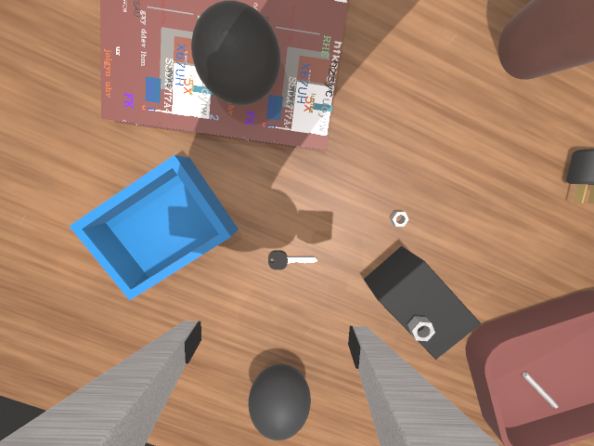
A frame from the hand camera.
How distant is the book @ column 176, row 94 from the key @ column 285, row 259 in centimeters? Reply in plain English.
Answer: Roughly 16.3 cm.
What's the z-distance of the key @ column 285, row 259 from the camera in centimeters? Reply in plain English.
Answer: 23.3 cm from the camera.
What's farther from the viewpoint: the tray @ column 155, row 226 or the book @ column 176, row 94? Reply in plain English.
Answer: The tray is farther.
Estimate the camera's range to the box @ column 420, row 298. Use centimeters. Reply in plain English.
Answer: Around 19.9 cm.
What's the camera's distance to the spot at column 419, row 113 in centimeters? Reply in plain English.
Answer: Its depth is about 21.4 cm.
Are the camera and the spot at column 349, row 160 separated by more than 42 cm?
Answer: No
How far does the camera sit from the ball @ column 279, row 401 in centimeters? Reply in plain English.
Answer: That's 20.7 cm.
